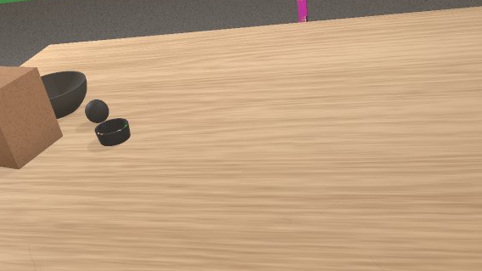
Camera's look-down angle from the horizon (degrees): 28
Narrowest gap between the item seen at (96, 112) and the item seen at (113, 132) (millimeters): 34
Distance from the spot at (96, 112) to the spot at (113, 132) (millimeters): 88
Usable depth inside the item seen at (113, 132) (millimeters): 20
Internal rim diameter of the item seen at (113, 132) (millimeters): 48
